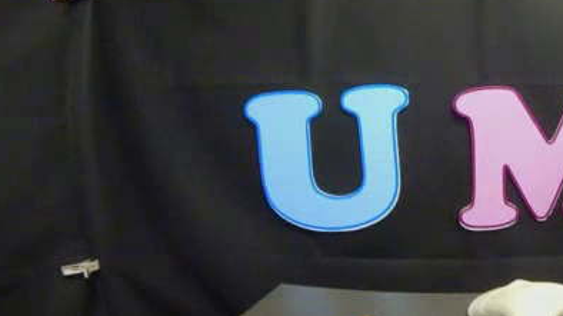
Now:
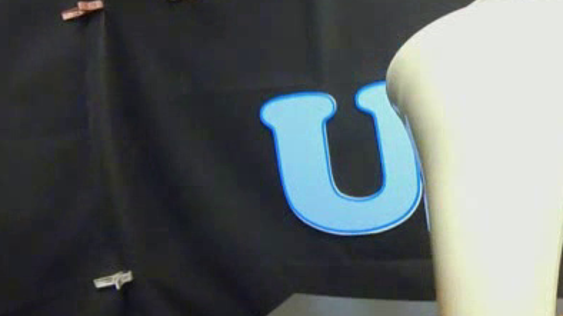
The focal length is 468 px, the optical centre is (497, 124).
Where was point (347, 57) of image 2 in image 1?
[336, 59]
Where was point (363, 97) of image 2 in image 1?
[349, 99]
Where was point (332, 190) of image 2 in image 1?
[312, 187]
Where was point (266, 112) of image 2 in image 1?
[251, 107]
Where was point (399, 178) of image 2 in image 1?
[379, 177]
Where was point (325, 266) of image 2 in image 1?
[299, 262]
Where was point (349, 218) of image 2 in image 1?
[327, 214]
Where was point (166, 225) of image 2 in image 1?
[140, 214]
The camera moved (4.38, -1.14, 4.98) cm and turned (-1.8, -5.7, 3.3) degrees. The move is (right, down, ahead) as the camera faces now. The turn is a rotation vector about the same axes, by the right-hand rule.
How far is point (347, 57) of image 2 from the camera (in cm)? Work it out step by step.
Match in image 1: (336, 59)
Lens distortion: too large to triangulate
Estimated depth ≈ 85.9 cm
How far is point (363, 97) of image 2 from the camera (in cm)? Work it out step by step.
Match in image 1: (349, 99)
Lens distortion: too large to triangulate
Estimated depth ≈ 86.5 cm
